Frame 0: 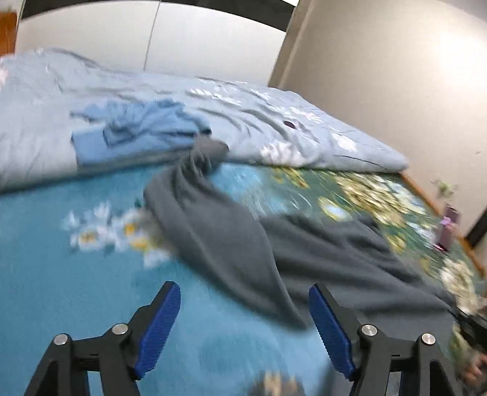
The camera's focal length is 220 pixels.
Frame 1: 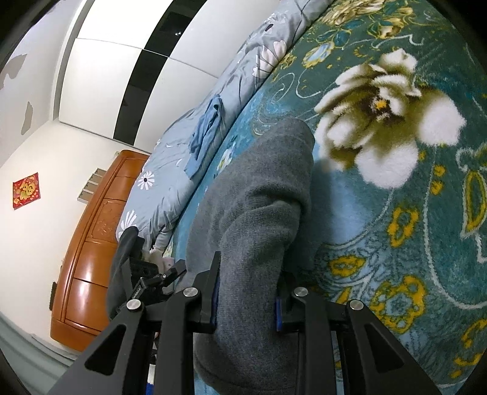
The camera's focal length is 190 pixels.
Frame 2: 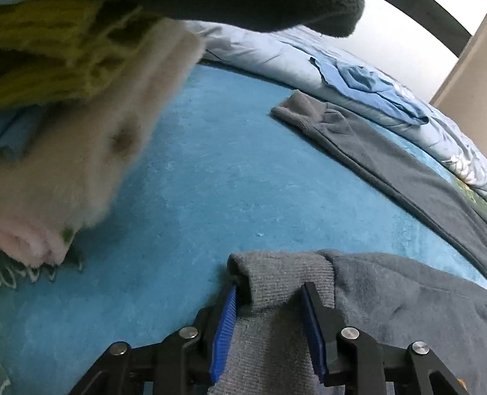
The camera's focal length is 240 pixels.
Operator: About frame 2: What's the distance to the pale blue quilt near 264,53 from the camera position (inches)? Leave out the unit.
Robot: 13.8
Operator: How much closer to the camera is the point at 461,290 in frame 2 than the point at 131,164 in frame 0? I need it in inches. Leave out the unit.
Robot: 7.8
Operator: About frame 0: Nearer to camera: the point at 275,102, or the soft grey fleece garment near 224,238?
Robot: soft grey fleece garment near 224,238
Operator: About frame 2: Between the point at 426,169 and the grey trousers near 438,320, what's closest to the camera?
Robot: grey trousers near 438,320
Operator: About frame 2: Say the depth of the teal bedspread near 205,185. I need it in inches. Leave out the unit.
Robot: 7.1
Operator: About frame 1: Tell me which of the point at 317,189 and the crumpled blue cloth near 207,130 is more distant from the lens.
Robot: crumpled blue cloth near 207,130
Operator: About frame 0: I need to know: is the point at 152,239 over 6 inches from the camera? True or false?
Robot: True.
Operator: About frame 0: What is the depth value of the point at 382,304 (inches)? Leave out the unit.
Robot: 9.8
